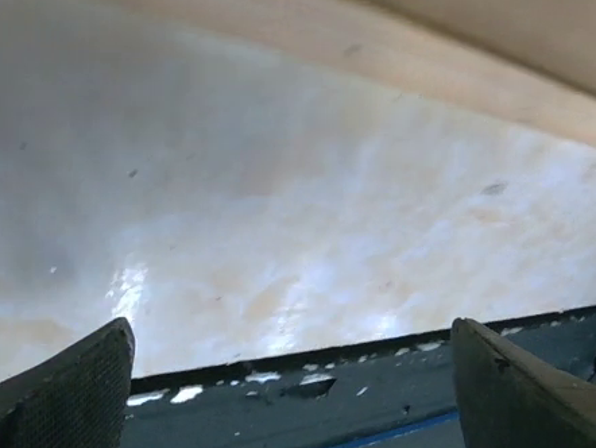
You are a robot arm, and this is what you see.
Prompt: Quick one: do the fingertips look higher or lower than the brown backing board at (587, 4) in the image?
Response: lower

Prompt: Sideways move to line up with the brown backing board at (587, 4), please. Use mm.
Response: right by 97 mm

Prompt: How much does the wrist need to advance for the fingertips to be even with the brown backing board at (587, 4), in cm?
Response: about 11 cm

